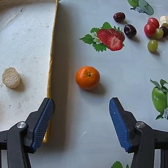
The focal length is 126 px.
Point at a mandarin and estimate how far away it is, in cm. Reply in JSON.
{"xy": [87, 77], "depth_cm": 17.6}
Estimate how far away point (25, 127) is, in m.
0.07
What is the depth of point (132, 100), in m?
0.19
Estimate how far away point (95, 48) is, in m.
0.23
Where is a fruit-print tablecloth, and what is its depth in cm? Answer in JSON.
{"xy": [87, 19], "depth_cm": 25.8}
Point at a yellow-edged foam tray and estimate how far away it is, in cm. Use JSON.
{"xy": [22, 43], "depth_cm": 21.9}
